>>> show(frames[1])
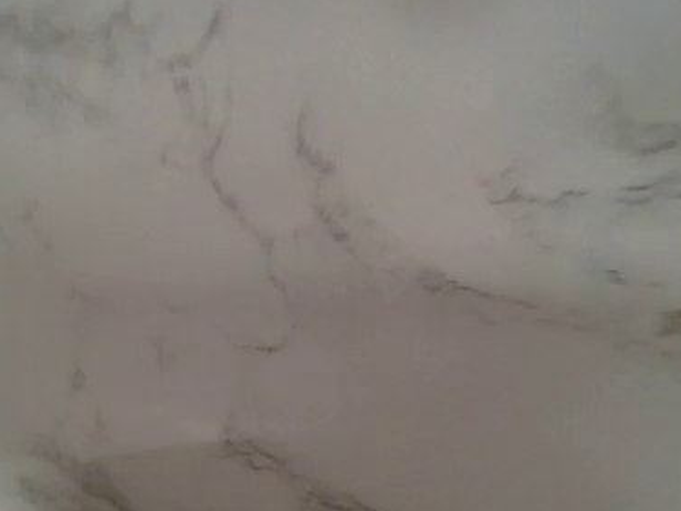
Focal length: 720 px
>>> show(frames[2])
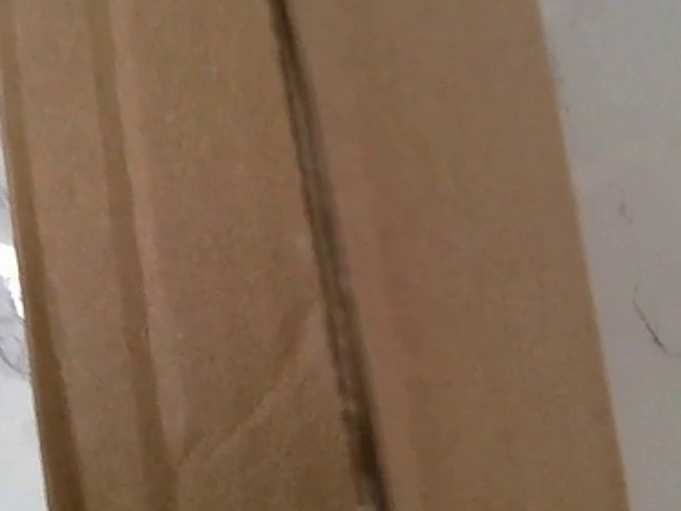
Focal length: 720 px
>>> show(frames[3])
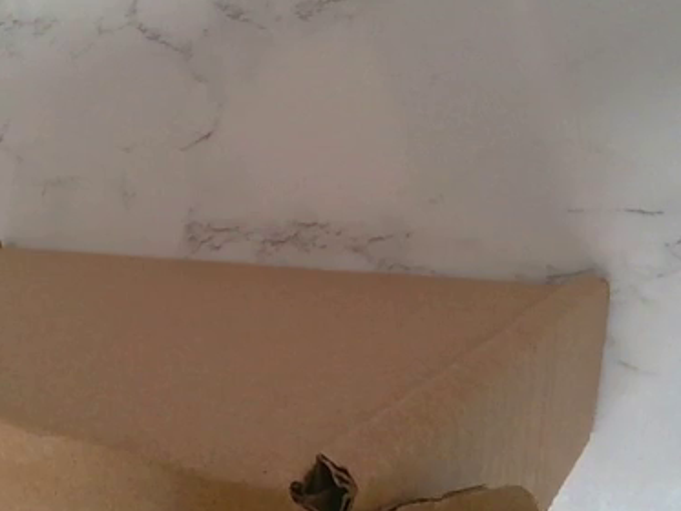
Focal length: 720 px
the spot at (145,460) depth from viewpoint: 94 millimeters
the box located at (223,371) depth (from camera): 134 millimeters
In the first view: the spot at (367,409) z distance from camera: 207 millimeters
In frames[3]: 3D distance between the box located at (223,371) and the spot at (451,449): 45 millimeters
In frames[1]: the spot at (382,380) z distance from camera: 203 millimeters
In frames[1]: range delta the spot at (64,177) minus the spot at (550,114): 100 millimeters
